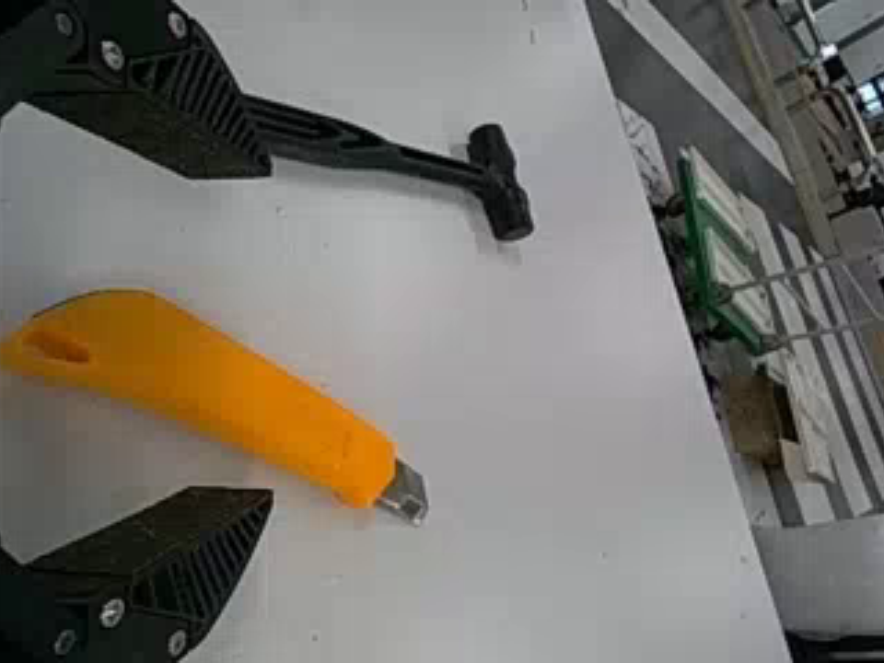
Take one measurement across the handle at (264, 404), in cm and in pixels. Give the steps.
True span ≈ 11.9 cm
Opposite edges: (37, 314), (394, 456)
Span in pixels = √((394 − 37)² + (456 − 314)²) = 384 px
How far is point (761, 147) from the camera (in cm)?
560.4
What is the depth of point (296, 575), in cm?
20.0
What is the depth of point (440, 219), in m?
0.327
